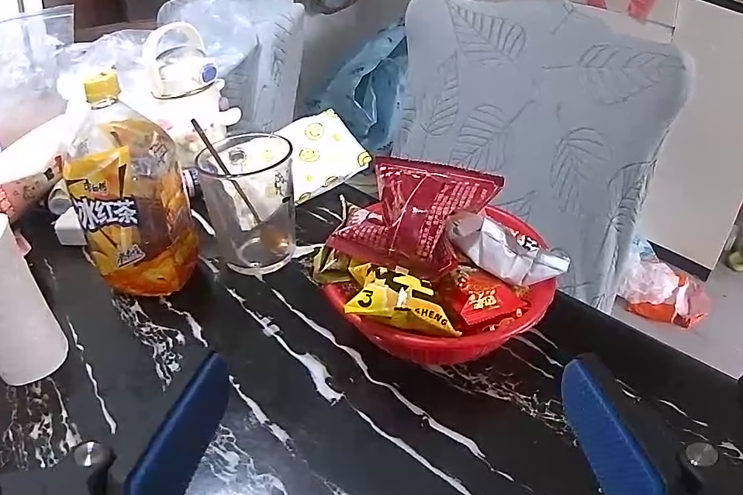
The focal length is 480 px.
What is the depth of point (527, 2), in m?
0.664
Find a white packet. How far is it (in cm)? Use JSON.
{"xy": [510, 248], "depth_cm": 31.9}
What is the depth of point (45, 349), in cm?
30.4
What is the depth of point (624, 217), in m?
0.583
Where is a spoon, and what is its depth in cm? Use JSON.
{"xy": [250, 205], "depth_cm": 38.1}
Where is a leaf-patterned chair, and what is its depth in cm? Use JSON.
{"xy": [549, 136], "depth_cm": 62.8}
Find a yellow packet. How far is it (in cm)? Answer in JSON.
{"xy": [394, 299], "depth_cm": 29.4}
